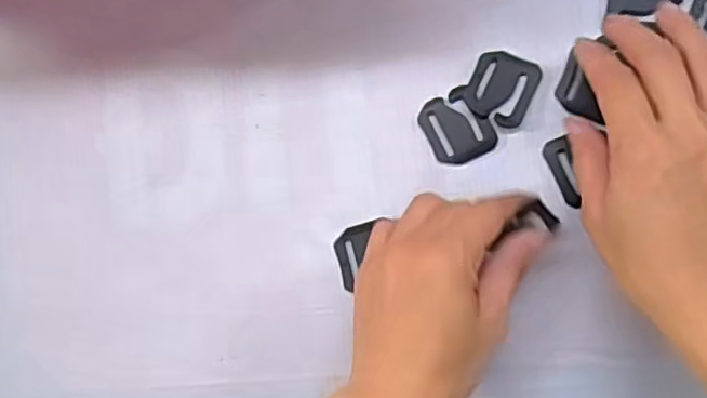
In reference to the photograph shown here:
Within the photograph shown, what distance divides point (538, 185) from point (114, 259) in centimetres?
24.6

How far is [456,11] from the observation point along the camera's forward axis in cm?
37.2

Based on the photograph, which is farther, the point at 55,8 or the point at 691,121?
the point at 55,8

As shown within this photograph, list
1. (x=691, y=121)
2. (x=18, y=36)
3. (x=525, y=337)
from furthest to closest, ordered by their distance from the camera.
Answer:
(x=18, y=36), (x=525, y=337), (x=691, y=121)

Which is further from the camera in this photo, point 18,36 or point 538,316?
point 18,36

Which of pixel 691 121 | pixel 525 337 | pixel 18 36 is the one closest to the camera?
pixel 691 121

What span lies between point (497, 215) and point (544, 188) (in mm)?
61

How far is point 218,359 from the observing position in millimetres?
384

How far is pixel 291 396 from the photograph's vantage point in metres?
0.375

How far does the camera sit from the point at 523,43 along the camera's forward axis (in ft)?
1.214

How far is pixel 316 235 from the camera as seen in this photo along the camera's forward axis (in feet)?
1.242

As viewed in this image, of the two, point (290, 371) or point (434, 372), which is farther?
point (290, 371)

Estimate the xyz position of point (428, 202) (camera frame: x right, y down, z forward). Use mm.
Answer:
(38, 2, 339)

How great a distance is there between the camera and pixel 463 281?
294 mm

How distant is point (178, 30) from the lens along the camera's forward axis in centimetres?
38.8

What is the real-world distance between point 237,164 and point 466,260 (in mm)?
154

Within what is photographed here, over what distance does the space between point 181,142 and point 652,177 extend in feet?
0.824

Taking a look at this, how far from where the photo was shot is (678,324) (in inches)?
10.71

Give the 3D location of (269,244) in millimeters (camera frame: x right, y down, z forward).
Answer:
(-47, 26, 382)

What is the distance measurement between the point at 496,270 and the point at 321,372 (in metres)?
0.118

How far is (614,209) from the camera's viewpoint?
0.290 m

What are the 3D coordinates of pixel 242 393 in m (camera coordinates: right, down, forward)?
(-0.062, 0.109, 0.380)

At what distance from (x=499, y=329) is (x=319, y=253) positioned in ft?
0.373
